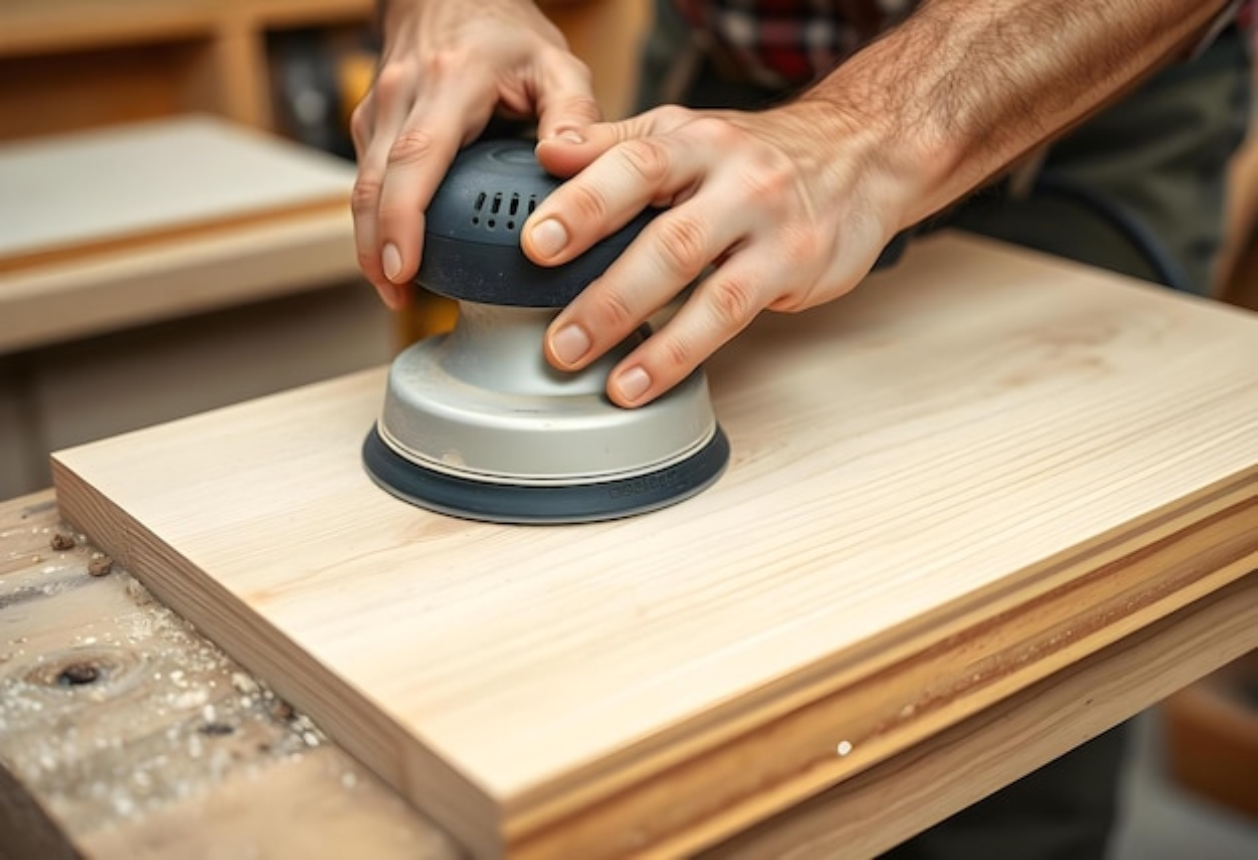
### Check whether the orbital sander located at <507, 384> measures more than 6 cm from side to side. Reply YES or NO.
YES

### Camera distance of the orbital sander located at <507, 384> (centimetres)?
78.9

